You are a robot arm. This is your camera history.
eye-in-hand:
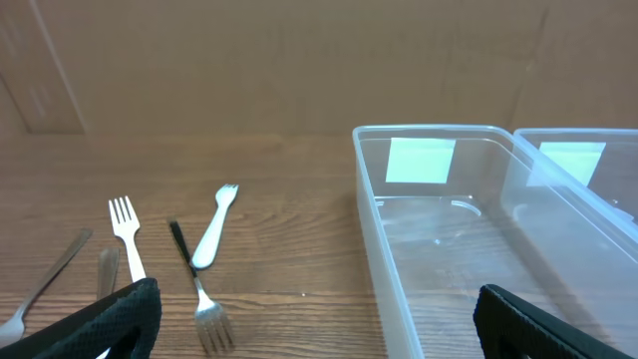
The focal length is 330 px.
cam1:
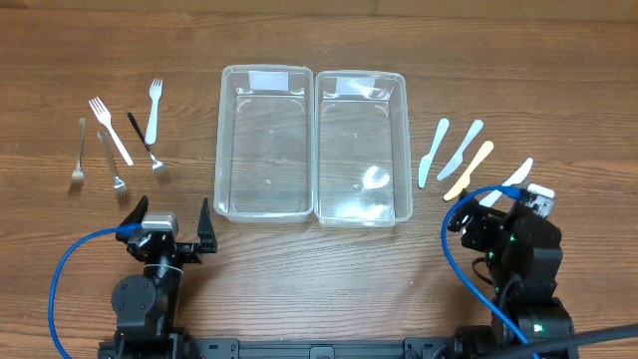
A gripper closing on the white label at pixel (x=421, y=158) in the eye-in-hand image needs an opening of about eight centimetres.
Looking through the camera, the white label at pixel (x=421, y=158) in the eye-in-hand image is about forty-one centimetres away.
